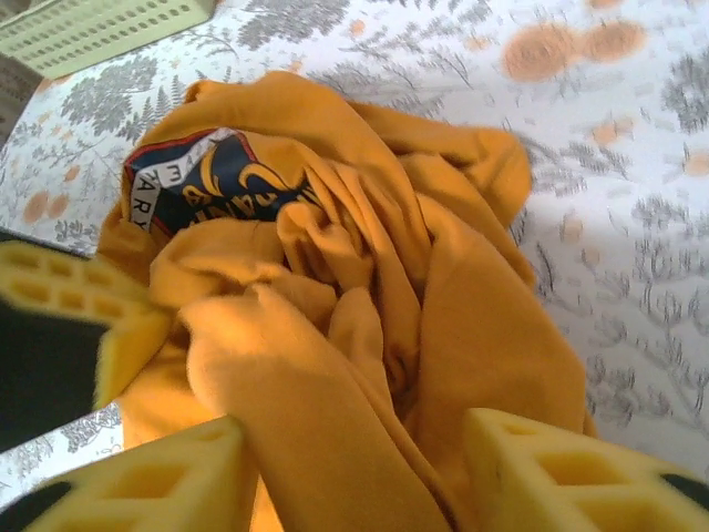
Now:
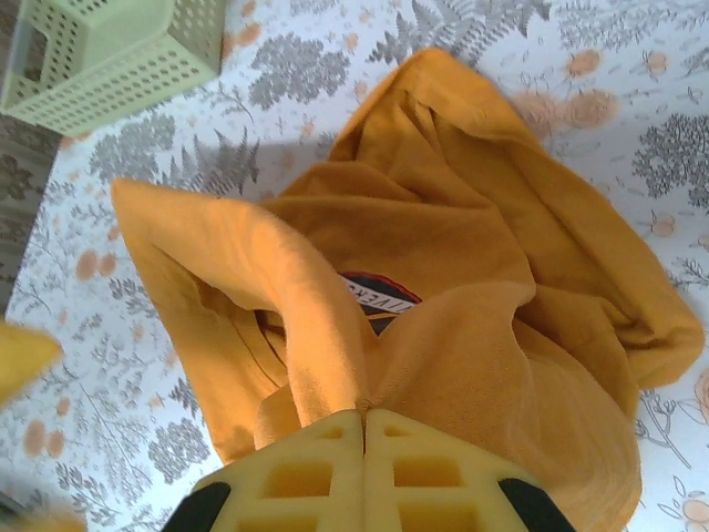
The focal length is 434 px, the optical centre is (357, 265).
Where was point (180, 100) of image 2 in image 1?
[166, 42]
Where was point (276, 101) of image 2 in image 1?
[266, 41]
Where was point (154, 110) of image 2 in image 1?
[138, 53]
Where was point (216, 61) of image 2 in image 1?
[210, 4]
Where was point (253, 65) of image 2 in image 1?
[247, 9]
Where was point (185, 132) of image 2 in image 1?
[166, 73]
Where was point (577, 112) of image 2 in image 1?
[598, 44]
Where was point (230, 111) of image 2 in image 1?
[216, 52]
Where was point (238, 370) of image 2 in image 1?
hidden
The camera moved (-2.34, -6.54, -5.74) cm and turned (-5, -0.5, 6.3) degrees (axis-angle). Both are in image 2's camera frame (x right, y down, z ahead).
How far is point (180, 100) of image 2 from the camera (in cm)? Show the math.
In image 1: (166, 42)
Lens distortion: small
With the camera's turn undone = (166, 42) rotated by (5, 0.5, -6.3) degrees = (135, 17)
Parallax in y = 17 - 100 = -83 px
Pixels from centre = 17 - 265 = -248 px
Depth = (focal length × move down - pixels from centre × move ahead) / parallax = (434 × (-6.54) - (-248) × (-5.74)) / (-83) = (-2838.36 - 1423.52) / (-83) = -4261.88 / (-83) = 51.3 cm
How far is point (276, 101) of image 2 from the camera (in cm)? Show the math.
In image 1: (266, 41)
Lens distortion: small
With the camera's turn undone = (266, 41) rotated by (5, 0.5, -6.3) degrees = (238, 3)
Parallax in y = 3 - 101 = -98 px
Pixels from centre = 3 - 265 = -262 px
Depth = (focal length × move down - pixels from centre × move ahead) / parallax = (434 × (-6.54) - (-262) × (-5.74)) / (-98) = (-2838.36 - 1503.88) / (-98) = -4342.24 / (-98) = 44.3 cm
